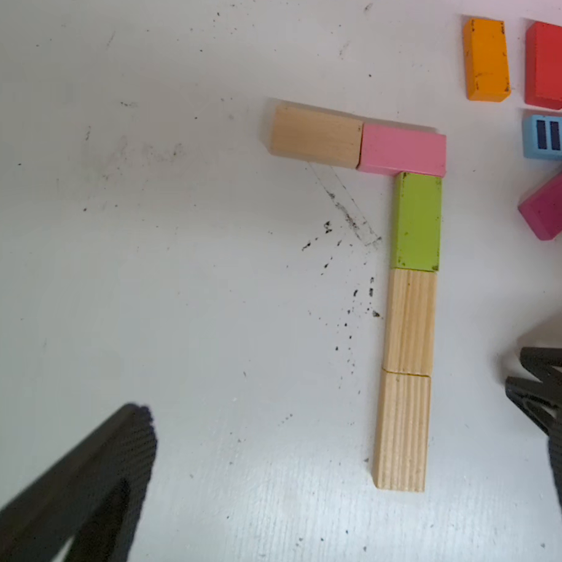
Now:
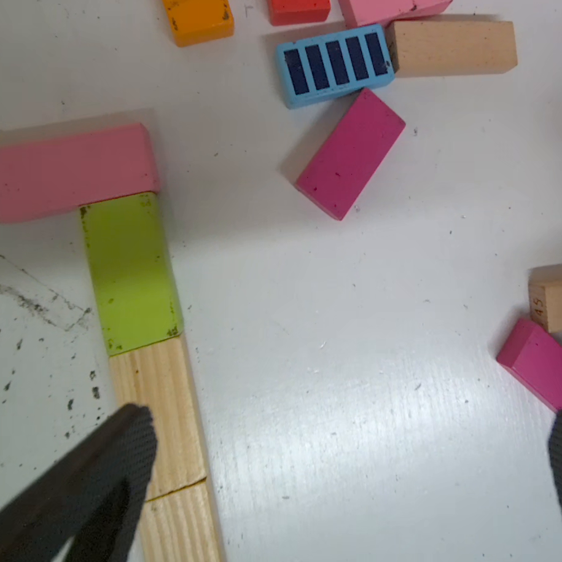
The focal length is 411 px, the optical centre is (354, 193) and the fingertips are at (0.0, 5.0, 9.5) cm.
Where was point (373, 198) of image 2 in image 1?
out of view
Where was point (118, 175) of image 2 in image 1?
[427, 161]
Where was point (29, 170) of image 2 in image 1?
[383, 142]
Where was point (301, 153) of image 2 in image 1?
[528, 187]
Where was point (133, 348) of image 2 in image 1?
[411, 268]
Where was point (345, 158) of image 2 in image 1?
out of view
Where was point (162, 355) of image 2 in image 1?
[425, 280]
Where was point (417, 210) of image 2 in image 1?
out of view
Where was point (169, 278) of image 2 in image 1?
[439, 233]
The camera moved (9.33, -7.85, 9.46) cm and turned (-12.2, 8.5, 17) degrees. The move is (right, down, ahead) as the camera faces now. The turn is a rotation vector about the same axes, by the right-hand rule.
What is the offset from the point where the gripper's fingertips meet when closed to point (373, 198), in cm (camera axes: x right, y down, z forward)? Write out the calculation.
In image 1: out of view, so can't triangulate
Depth by eye ≈ 22.0 cm
Right of the camera = (x − centre x) × depth ÷ focal length = (373 − 354) × 22.0 ÷ 411 = 1.0 cm
Down from the camera = (y − centre y) × depth ÷ focal length = (198 − 193) × 22.0 ÷ 411 = 0.3 cm
From the fingertips = (right, down, depth) − fingertips = (1.0, 0.3, 22.0) − (0.0, 5.0, 9.5) = (1.0, -4.7, 12.5) cm
Between the fingers? no
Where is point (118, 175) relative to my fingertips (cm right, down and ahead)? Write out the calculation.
In image 1: (427, 161)
Lens distortion: small
Without the rotation = (427, 161) rotated by (12.2, -8.5, -17) degrees = (342, 60)
Shift in x = 342 − 118 = 224 px
Pixels from centre = 342 − 354 = -12 px
Depth = (focal length × move right − pixels from centre × move ahead) ÷ shift = (411 × 9.33 − (-12) × 9.46) ÷ 224 = (3834.63 − (-113.52)) ÷ 224 = 3948.15 ÷ 224 = 17.6 cm
Right of the camera = (x − centre x) × depth ÷ focal length = (118 − 354) × 17.6 ÷ 411 = -10.1 cm
Down from the camera = (y − centre y) × depth ÷ focal length = (175 − 193) × 17.6 ÷ 411 = -0.8 cm
From the fingertips = (right, down, depth) − fingertips = (-10.1, -0.8, 17.6) − (0.0, 5.0, 9.5) = (-10.1, -5.8, 8.1) cm
Between the fingers? no
